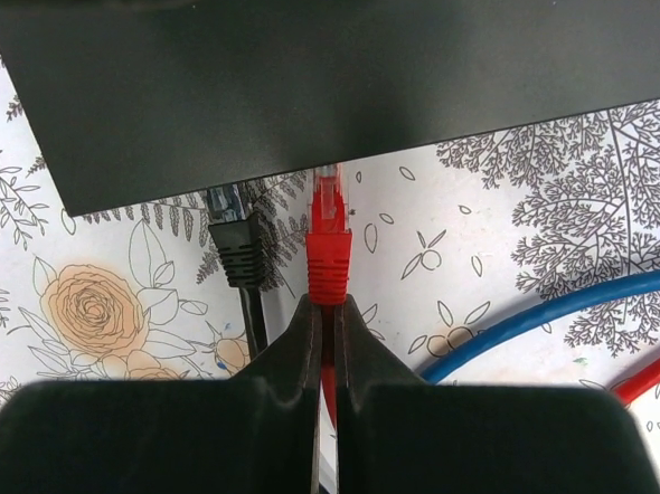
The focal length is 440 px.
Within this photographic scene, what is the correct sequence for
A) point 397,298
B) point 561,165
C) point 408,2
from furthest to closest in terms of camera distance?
point 397,298, point 561,165, point 408,2

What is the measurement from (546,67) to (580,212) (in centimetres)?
5.3

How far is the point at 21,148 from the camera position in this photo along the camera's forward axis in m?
0.147

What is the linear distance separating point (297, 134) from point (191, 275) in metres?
0.072

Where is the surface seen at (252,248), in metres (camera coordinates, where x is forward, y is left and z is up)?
(0.134, 0.024, -0.001)

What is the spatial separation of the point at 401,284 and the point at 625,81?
0.083 metres

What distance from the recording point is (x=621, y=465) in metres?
0.030

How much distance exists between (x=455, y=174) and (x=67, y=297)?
0.146m

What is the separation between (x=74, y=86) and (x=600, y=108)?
0.129 metres

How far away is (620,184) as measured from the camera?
129mm

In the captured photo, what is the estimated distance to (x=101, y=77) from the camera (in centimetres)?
11.0

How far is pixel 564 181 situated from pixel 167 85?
0.114 meters

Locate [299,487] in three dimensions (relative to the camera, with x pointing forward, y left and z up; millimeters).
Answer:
(63, 4, -35)

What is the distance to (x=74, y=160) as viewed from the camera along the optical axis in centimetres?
12.0

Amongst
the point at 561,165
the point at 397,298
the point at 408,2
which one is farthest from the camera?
the point at 397,298

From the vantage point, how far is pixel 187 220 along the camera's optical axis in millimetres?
149

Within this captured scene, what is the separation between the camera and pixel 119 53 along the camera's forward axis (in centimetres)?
10.7

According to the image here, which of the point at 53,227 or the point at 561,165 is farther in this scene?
the point at 53,227

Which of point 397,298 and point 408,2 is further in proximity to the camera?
point 397,298

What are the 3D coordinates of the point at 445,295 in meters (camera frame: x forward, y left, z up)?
(0.147, -0.039, -0.016)

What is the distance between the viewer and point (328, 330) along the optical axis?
4.23 inches

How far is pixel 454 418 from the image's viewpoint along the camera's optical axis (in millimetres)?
32

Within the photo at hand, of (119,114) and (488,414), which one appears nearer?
(488,414)
